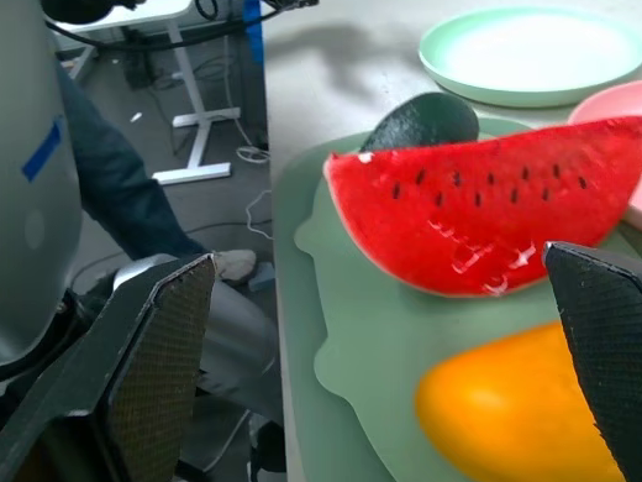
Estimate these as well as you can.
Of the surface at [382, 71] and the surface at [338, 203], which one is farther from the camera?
surface at [382, 71]
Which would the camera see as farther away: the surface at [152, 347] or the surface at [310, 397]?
surface at [310, 397]
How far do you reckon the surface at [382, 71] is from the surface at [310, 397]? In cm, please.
34.6
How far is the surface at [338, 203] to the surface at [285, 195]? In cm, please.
11.6
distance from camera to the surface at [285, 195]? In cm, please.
33.9
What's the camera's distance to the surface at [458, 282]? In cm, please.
23.7
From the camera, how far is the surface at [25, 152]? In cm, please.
26.9
